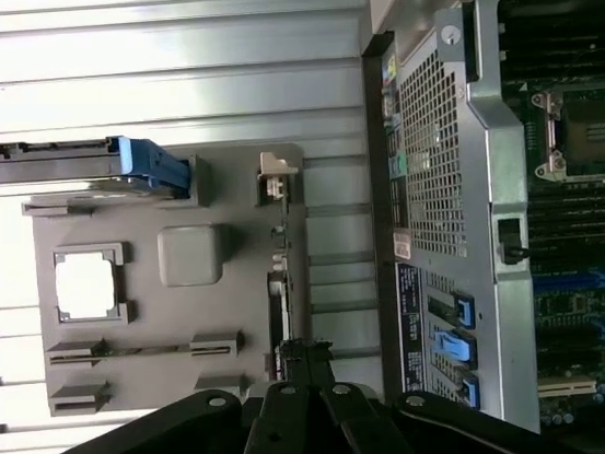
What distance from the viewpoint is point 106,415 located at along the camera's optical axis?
1.145 ft

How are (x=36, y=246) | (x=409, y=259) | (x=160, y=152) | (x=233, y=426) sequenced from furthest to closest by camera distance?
(x=36, y=246), (x=409, y=259), (x=160, y=152), (x=233, y=426)

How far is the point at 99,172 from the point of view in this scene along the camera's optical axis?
19.3 centimetres

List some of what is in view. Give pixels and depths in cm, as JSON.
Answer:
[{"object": "gray tray", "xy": [229, 303], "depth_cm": 34.6}]

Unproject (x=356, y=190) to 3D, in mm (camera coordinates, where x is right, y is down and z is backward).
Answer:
(43, -29, -355)

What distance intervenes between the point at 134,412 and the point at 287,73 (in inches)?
12.06

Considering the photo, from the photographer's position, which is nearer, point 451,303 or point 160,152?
point 160,152

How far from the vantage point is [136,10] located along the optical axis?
1.126 feet

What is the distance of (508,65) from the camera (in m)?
0.344

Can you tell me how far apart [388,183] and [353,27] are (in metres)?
0.129

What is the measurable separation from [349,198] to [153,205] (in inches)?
6.05

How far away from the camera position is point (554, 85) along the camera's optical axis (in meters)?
0.347

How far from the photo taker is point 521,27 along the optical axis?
0.345m

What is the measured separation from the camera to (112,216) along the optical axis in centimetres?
33.7

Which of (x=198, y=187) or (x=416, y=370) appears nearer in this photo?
(x=198, y=187)

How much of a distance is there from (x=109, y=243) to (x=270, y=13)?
224 mm

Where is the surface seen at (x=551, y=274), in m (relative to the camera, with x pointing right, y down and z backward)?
(0.200, 0.038, -0.352)

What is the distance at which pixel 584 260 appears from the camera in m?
0.353
